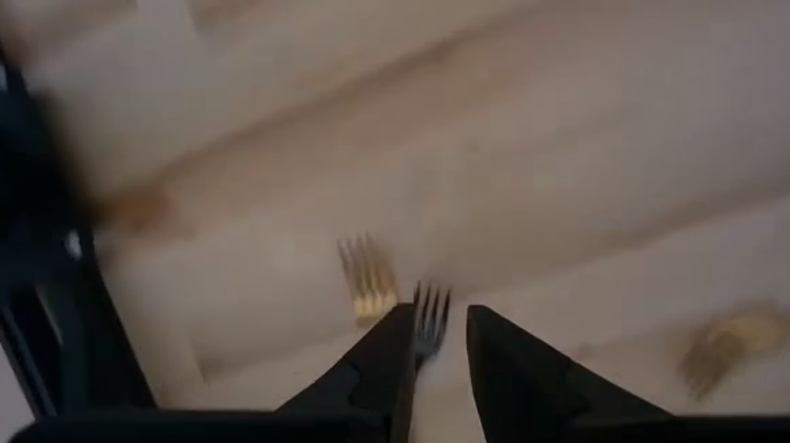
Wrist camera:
What's the approach-axis offset to the silver-tined fork @ column 430, row 317 from the fingertips? [cm] A rough figure will do. Answer: 14 centimeters
Is the gold fork @ column 364, row 279 found on the right side of the jaws from the camera's view? Answer: No
Along the viewing direction, how far away is the gold fork @ column 364, row 279? [cm] A rough figure will do. Answer: 27 centimeters
